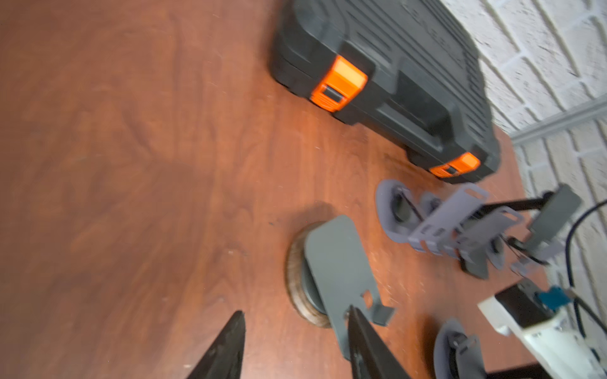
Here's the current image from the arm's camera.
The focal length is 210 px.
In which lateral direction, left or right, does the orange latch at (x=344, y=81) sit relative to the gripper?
right
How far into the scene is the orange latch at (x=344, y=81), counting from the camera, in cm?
approximately 21.6 cm
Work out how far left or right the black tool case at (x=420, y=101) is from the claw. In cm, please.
right by 15.7 cm
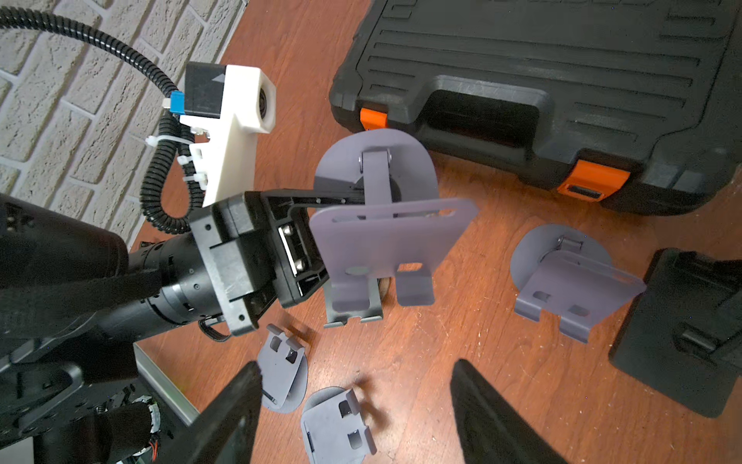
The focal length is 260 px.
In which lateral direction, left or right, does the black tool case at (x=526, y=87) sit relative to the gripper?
right
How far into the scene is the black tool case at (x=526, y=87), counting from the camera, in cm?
approximately 24.1 cm
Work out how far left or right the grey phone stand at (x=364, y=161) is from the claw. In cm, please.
right by 0.3 cm
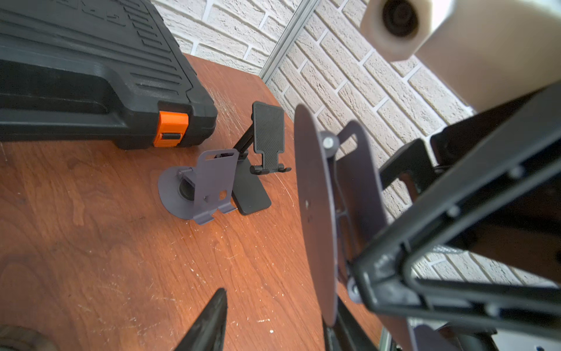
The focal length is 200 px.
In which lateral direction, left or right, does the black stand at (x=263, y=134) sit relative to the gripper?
left
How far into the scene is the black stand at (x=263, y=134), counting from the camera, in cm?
approximately 28.7 cm
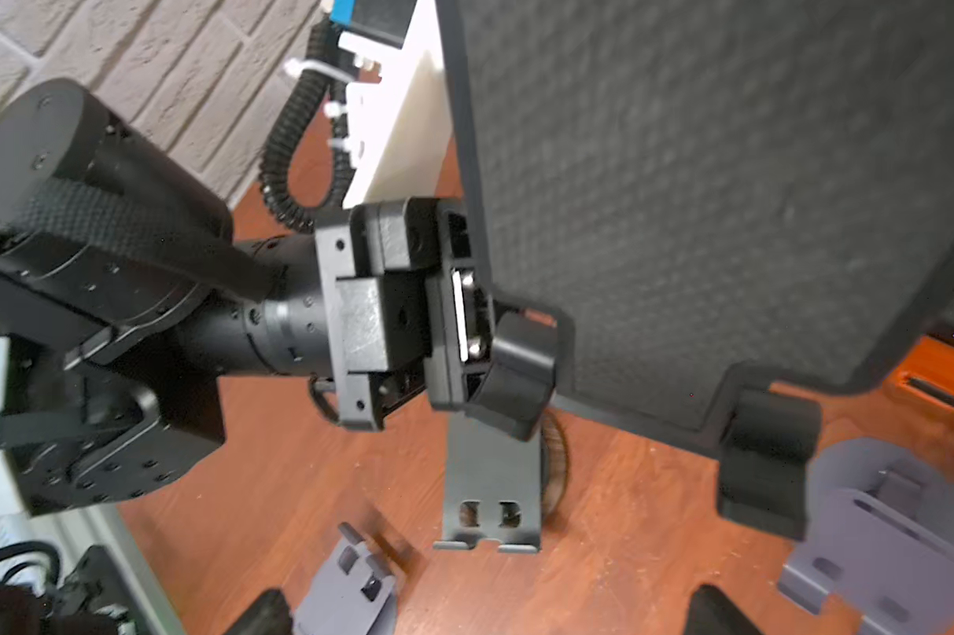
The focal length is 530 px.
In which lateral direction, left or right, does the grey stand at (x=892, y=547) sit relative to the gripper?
right
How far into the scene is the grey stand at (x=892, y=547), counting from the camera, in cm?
approximately 22.5 cm
